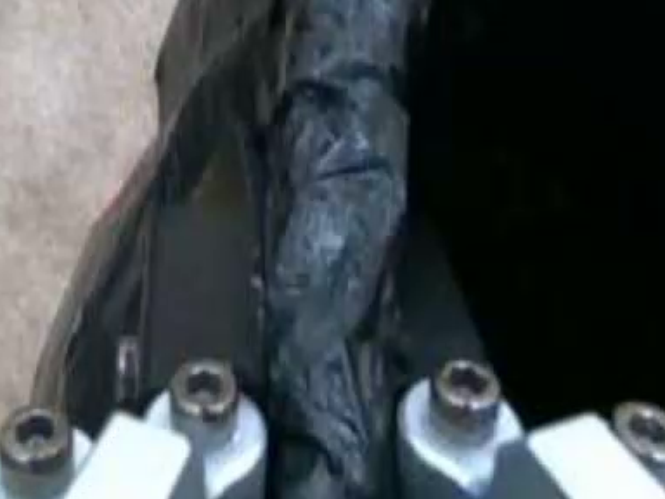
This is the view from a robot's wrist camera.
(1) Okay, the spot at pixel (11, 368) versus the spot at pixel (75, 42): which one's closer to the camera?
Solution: The spot at pixel (11, 368)
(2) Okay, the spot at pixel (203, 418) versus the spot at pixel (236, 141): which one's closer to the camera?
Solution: The spot at pixel (203, 418)
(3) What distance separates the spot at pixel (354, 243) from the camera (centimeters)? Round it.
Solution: 10 cm
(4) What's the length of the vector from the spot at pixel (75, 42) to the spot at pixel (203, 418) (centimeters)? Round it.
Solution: 59 cm
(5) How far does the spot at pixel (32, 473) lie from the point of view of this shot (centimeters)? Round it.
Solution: 8 cm
